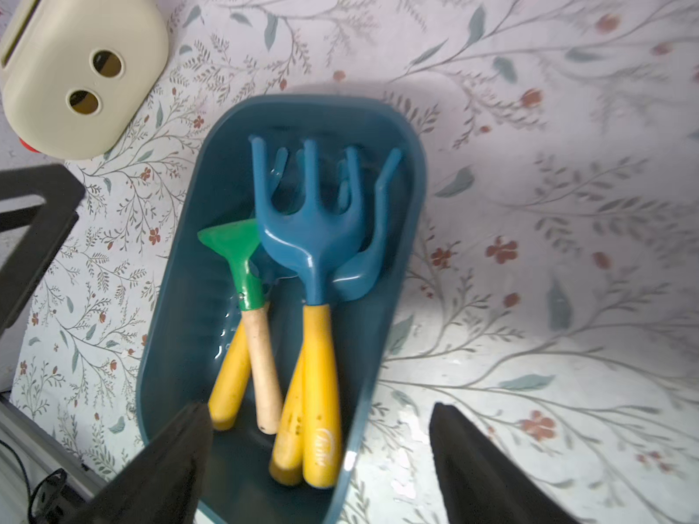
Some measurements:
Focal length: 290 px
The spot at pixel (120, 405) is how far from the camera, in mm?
293
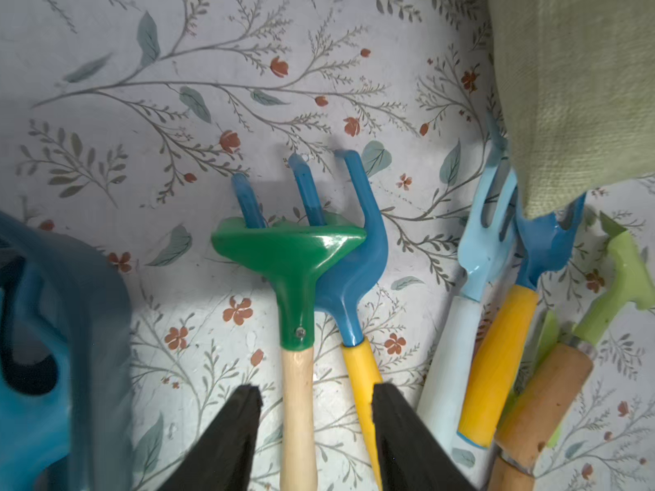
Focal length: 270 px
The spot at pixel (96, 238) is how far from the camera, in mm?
144
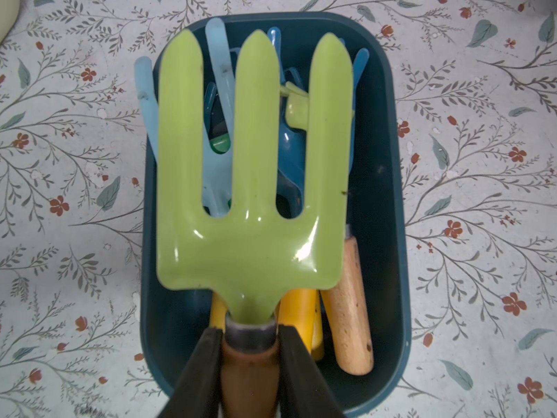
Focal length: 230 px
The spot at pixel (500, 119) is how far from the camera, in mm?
232
